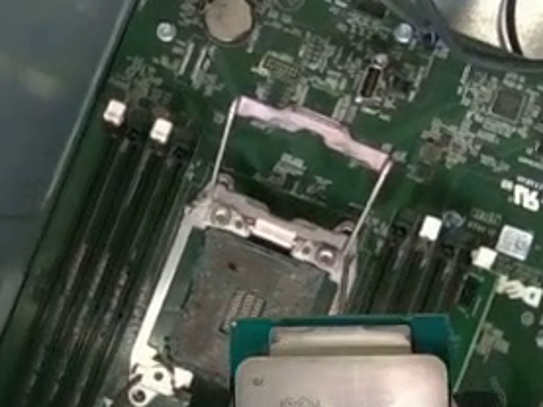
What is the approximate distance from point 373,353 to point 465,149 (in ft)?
0.585

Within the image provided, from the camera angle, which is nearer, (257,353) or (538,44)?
(257,353)

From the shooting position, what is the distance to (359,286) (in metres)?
0.325

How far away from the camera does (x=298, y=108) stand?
0.325 metres

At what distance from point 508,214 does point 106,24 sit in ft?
0.598

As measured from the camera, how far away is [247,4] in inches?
12.60

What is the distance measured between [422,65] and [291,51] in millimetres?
56

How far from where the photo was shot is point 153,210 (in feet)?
1.078

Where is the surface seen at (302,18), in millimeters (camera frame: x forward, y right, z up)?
(325, 13, 79)

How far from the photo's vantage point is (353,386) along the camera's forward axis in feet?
0.520

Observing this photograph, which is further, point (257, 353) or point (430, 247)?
point (430, 247)

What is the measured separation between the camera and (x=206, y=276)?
1.071 feet

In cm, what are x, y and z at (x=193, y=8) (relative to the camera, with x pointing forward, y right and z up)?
(32.8, -3.3, 8.3)

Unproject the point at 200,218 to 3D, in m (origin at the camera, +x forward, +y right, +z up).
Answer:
(0.328, -0.029, -0.006)

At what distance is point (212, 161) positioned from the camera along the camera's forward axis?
1.077 feet

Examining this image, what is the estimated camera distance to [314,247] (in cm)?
32.1

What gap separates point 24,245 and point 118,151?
0.053 meters

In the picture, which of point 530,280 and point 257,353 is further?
point 530,280

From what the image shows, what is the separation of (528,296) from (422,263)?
0.155 feet

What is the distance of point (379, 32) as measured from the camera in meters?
0.323

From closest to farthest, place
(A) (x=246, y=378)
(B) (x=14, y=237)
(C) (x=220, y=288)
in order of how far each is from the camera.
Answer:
(A) (x=246, y=378)
(B) (x=14, y=237)
(C) (x=220, y=288)

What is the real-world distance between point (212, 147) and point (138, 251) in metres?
0.053

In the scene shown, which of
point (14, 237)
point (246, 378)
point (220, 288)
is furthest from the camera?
point (220, 288)
